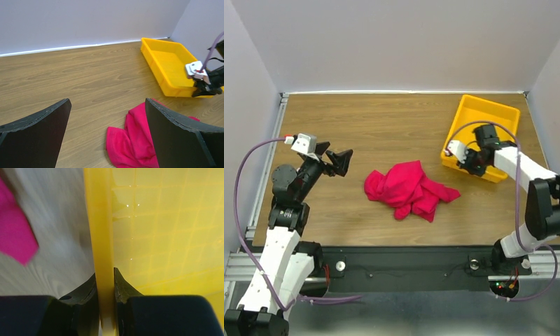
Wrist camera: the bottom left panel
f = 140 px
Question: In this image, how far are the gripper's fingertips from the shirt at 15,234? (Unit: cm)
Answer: I'd put it at 10.1 centimeters.

